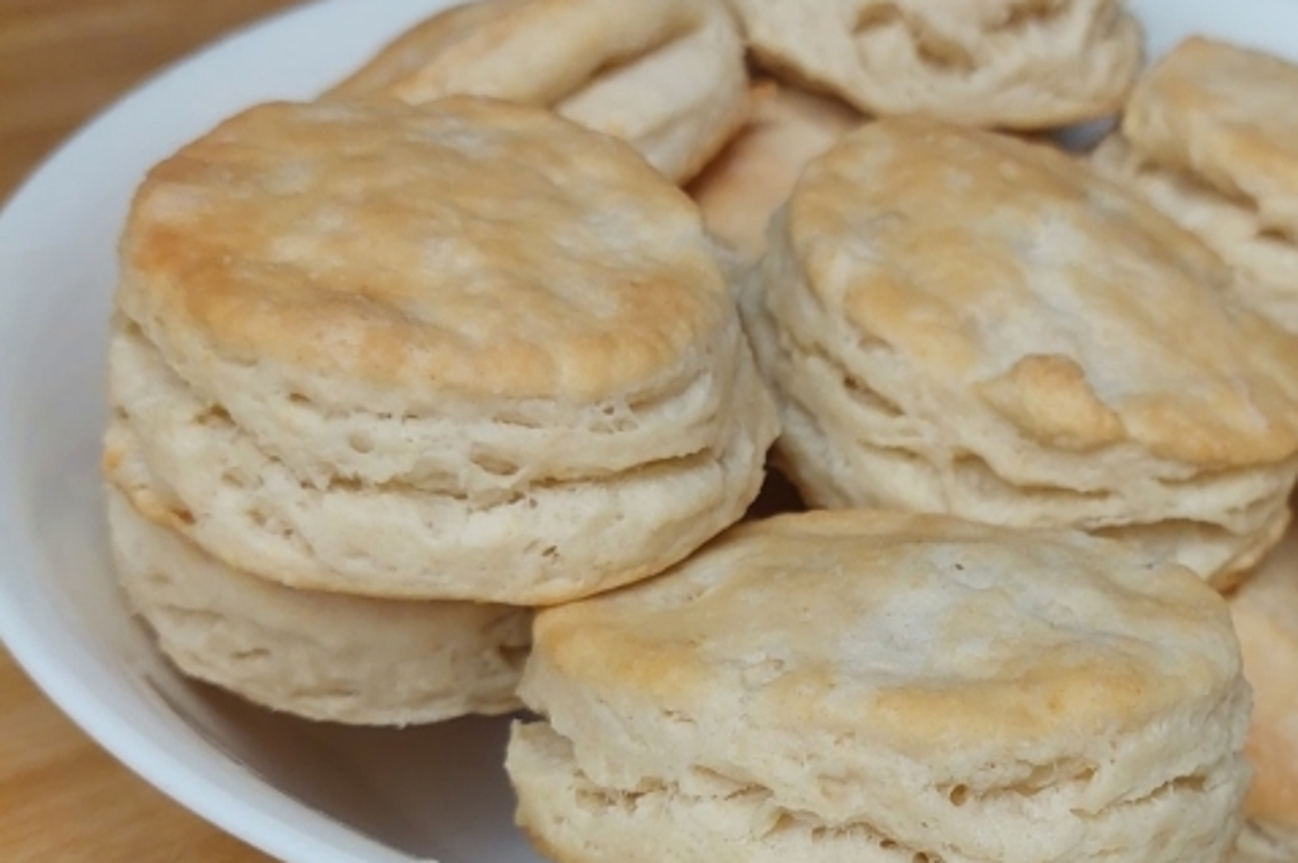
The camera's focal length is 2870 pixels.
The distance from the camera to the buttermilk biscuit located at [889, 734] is 26 centimeters.
